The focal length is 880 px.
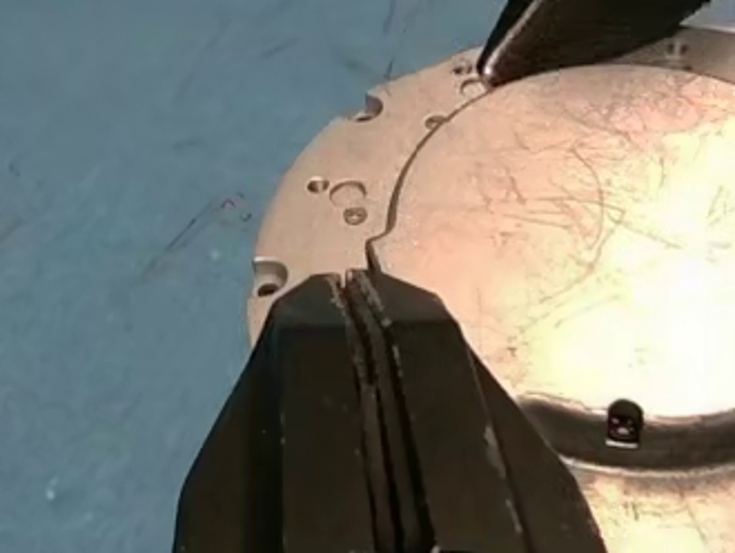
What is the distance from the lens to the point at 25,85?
21.1cm

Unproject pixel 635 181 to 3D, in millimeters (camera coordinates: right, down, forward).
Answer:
(34, -12, 116)

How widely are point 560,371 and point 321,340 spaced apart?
0.033 metres

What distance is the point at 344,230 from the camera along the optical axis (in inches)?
4.88

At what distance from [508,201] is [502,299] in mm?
15

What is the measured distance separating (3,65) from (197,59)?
0.053 m

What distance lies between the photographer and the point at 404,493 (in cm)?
6.9

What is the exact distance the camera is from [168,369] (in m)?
0.150

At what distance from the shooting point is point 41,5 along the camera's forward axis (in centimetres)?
23.9

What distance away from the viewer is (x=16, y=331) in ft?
0.517

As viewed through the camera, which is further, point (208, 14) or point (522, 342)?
point (208, 14)

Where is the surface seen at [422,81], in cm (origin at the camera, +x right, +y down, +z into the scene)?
(0.9, -3.1, 14.0)

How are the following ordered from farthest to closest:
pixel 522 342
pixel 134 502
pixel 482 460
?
pixel 134 502, pixel 522 342, pixel 482 460

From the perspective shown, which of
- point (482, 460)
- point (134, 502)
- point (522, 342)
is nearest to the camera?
point (482, 460)

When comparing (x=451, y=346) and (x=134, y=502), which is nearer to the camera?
(x=451, y=346)

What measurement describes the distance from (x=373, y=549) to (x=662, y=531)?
0.145 feet

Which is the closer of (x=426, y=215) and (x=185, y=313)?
(x=426, y=215)

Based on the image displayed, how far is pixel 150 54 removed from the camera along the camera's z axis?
21.6 centimetres

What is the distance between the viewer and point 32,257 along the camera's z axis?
0.170 metres

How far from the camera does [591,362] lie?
10.1 cm

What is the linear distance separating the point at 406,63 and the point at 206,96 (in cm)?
4.8

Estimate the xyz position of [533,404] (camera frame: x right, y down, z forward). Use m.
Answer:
(0.018, 0.014, 0.100)
